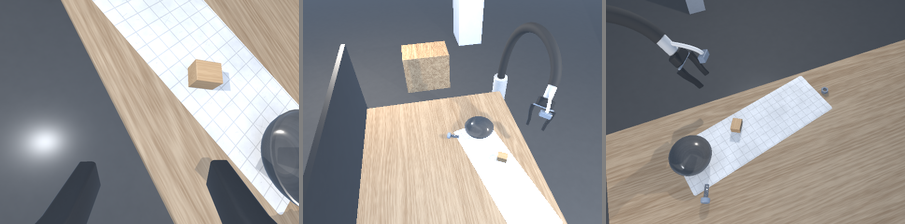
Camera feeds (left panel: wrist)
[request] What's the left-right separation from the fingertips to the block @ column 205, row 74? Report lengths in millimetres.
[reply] right by 83 millimetres
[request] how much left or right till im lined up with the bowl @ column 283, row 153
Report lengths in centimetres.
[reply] right by 23.4 centimetres
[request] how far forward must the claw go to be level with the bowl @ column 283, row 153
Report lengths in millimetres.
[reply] 140 millimetres
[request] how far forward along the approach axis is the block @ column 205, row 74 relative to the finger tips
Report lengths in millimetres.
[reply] 166 millimetres
